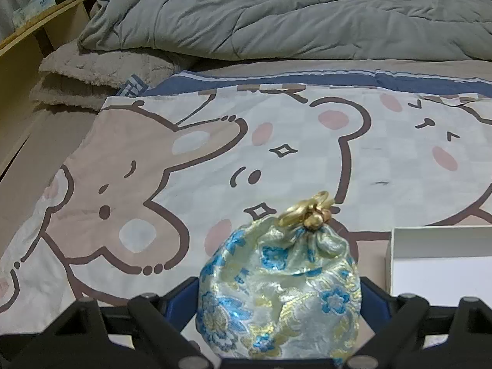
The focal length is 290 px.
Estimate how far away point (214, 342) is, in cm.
10.9
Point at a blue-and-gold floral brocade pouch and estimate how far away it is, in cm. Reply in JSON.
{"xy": [279, 290], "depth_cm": 11.5}
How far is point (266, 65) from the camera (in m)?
0.588
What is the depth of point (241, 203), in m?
0.335
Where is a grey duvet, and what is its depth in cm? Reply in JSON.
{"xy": [408, 3], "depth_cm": 51.2}
